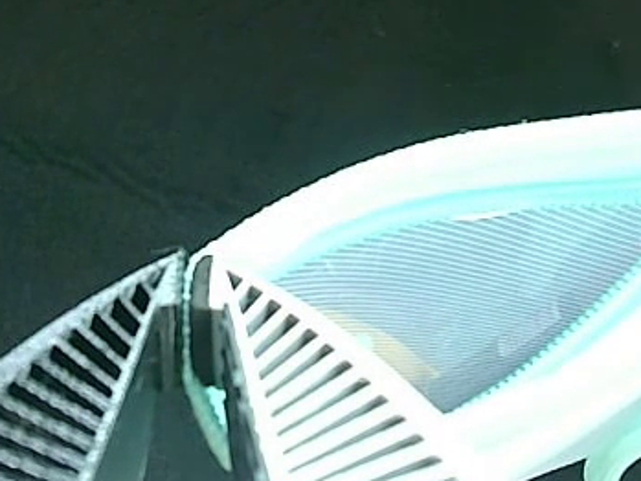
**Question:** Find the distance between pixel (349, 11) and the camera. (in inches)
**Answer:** 18 inches

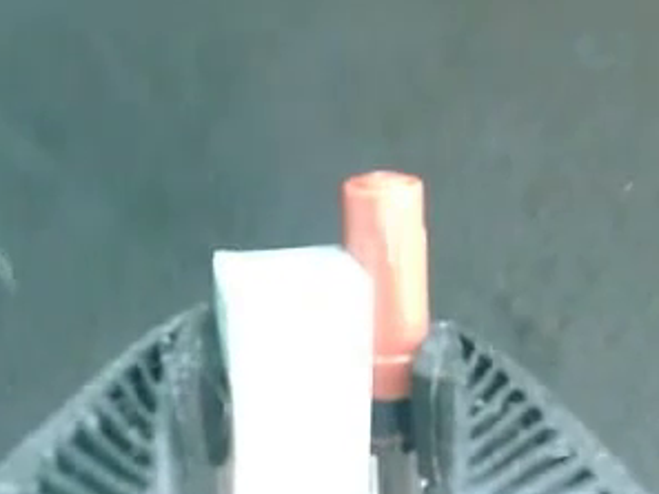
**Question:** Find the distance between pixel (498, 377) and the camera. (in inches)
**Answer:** 5 inches

